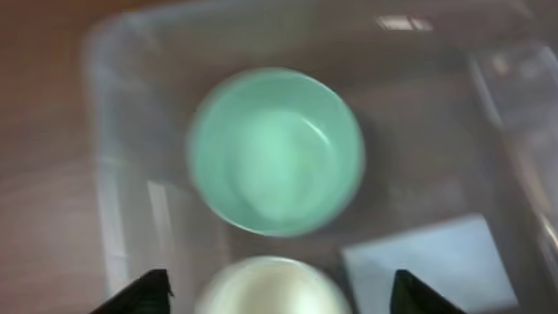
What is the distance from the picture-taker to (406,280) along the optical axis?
84mm

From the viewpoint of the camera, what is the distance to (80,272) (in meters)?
0.307

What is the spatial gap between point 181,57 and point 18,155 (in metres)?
0.207

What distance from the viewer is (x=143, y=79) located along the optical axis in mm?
247

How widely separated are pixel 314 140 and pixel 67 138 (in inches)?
9.14

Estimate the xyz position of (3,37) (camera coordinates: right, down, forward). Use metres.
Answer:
(-0.283, -0.123, 0.371)

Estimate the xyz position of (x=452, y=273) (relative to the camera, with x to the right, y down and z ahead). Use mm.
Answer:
(141, 95, 289)

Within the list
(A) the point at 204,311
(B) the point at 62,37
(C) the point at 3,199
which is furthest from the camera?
(B) the point at 62,37

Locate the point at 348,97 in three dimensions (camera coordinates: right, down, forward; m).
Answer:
(0.064, -0.055, 0.330)

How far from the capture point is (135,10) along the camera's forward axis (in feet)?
1.211

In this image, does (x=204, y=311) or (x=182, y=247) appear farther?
(x=182, y=247)

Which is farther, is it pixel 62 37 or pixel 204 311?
pixel 62 37

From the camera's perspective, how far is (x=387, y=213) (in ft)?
0.997

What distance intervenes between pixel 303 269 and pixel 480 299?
0.174m

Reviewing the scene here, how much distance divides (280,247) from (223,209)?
0.069m

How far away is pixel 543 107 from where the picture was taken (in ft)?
1.047

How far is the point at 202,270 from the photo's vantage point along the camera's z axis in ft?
0.991

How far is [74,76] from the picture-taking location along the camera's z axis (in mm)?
355

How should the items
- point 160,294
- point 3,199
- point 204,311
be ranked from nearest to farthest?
point 160,294 < point 204,311 < point 3,199

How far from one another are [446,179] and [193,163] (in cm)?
21.2

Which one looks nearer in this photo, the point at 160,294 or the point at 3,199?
the point at 160,294

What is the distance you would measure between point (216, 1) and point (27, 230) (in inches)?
10.49

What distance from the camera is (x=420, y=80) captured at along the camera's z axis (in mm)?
331
